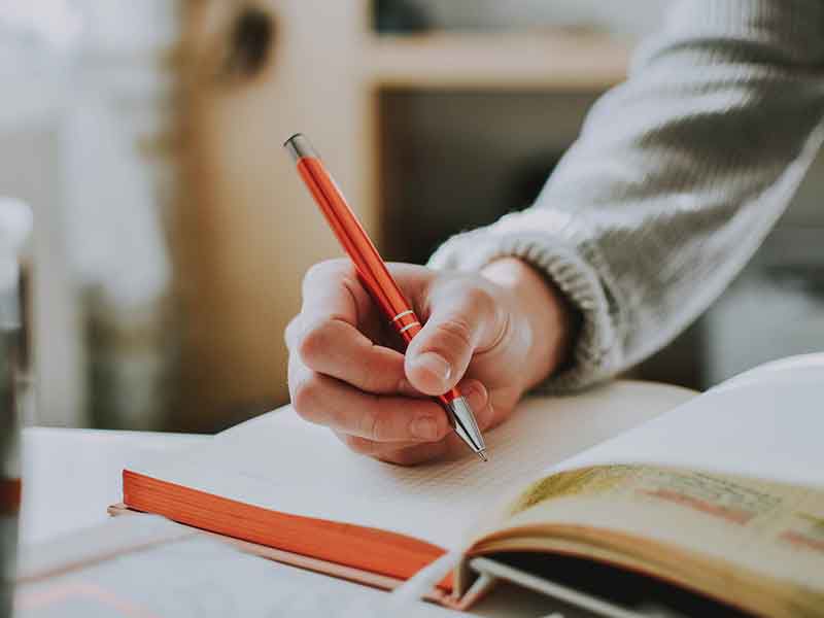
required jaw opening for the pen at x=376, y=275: 0.9 centimetres.
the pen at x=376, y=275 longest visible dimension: 13.3 centimetres.
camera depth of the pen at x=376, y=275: 56.7 centimetres.
